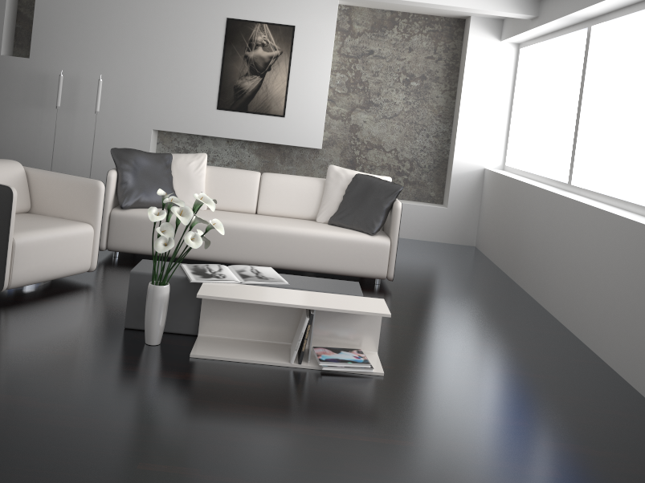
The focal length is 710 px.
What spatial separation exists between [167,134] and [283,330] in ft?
15.1

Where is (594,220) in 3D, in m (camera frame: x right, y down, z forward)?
(1.77, -0.14, 4.60)

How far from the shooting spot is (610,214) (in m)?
4.37

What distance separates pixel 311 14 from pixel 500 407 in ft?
17.0

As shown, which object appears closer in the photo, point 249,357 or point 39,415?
point 39,415

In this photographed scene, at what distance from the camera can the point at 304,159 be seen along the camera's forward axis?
7.96 metres

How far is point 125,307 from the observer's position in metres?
4.27

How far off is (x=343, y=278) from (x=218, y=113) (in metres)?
2.86

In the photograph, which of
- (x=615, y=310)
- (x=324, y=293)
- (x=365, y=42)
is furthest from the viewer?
(x=365, y=42)

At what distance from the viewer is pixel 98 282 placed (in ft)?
15.5

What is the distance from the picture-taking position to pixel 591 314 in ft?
15.0

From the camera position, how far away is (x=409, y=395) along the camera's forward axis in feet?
11.4

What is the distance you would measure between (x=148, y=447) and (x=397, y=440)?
0.98 metres

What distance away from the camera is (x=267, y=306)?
388cm

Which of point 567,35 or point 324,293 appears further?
point 567,35

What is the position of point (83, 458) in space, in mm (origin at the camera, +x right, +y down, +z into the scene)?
(-820, 737, 2579)

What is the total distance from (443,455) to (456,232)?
5095mm

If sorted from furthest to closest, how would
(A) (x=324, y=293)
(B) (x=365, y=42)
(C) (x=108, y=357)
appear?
1. (B) (x=365, y=42)
2. (A) (x=324, y=293)
3. (C) (x=108, y=357)

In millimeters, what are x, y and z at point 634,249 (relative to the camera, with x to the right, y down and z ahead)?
(1757, 45, 4011)

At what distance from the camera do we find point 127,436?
277 centimetres

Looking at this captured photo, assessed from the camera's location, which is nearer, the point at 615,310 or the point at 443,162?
the point at 615,310

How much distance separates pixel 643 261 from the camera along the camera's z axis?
12.8ft

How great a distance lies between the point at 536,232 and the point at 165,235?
133 inches
